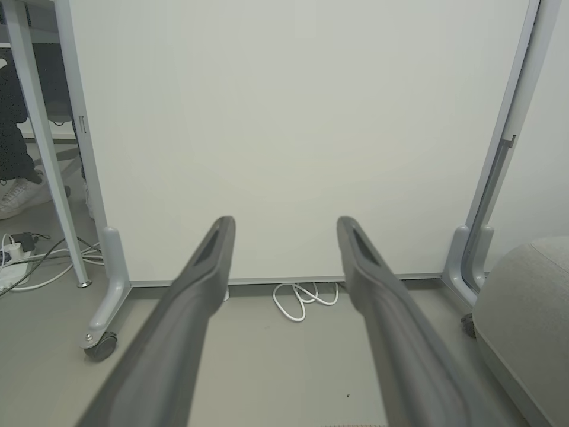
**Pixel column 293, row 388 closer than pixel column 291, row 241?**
Yes.

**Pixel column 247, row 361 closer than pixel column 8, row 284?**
Yes.

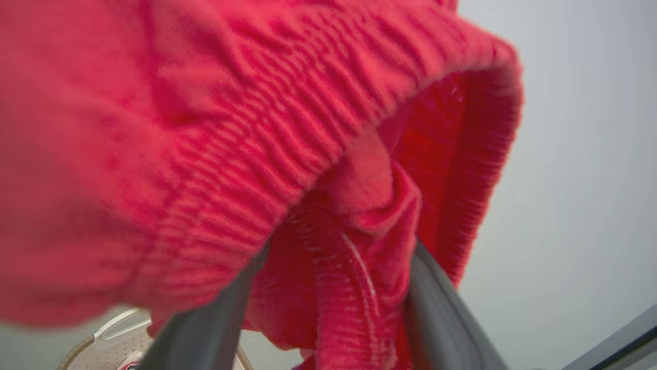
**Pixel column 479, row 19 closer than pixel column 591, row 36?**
No.

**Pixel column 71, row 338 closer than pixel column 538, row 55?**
Yes.

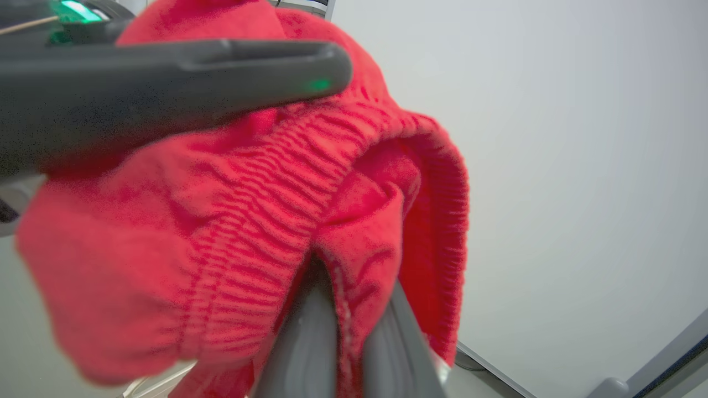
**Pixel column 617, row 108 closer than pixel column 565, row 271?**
Yes.

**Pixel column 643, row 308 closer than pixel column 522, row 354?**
Yes.

